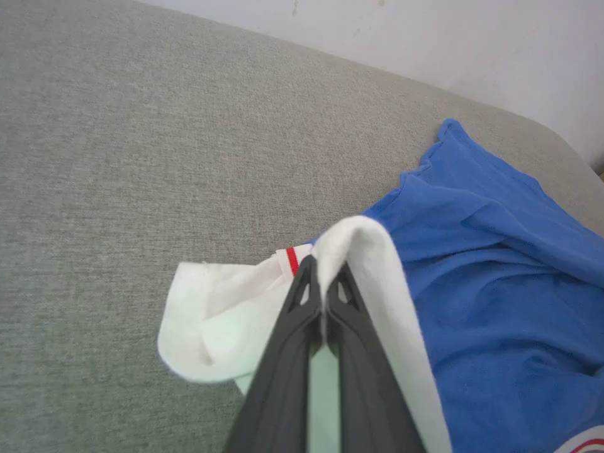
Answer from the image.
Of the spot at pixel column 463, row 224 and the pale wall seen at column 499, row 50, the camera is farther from the pale wall seen at column 499, row 50.
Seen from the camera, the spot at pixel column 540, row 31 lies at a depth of 515 mm.
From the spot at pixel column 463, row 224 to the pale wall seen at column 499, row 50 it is 546 mm.
